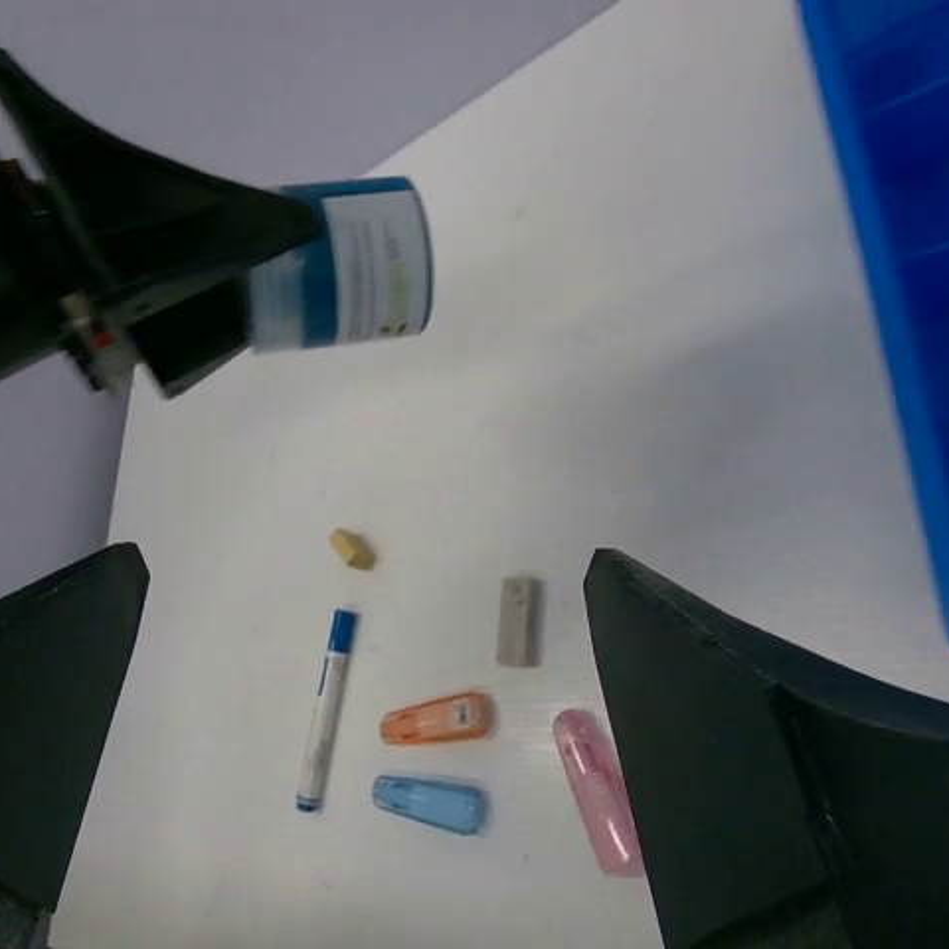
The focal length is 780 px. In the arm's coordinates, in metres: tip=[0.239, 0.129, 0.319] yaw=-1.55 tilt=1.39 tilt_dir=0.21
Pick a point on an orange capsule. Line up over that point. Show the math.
Orange capsule: pixel (459, 716)
Going straight down, the gripper lands at: (860, 719)
Gap right in the image ≈ -0.215 m
Gap up in the image ≈ 0.019 m
Image right, in the arm's axes = (cos(yaw), sin(yaw)) = (cos(-1.55), sin(-1.55)) = (0.021, -1.000)
Image up, in the arm's axes = (-sin(yaw), cos(yaw)) = (1.000, 0.021)
Move = gap right × image right + gap up × image up = -0.215 × (0.021, -1.000) + 0.019 × (1.000, 0.021) = (0.014, 0.215) m
New position = tip + move = (0.239, 0.129) + (0.014, 0.215) = (0.253, 0.344) m
Length of the move = √(0.014² + 0.215²) = 0.215 m
Lined up before the move (within 0.02 m)? 0.215 ≥ 0.02, so no
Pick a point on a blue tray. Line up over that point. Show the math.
Blue tray: pixel (912, 70)
Going straight down, the gripper lands at: (860, 719)
Gap right in the image ≈ 0.102 m
Gap up in the image ≈ 0.313 m
Image right, in the arm's axes = (cos(yaw), sin(yaw)) = (cos(-1.55), sin(-1.55)) = (0.021, -1.000)
Image up, in the arm's axes = (-sin(yaw), cos(yaw)) = (1.000, 0.021)
Move = gap right × image right + gap up × image up = 0.102 × (0.021, -1.000) + 0.313 × (1.000, 0.021) = (0.315, -0.095) m
New position = tip + move = (0.239, 0.129) + (0.315, -0.095) = (0.554, 0.034) m
Length of the move = √(0.315² + (-0.095)²) = 0.329 m
Lined up before the move (within 0.02 m)? 0.329 ≥ 0.02, so no
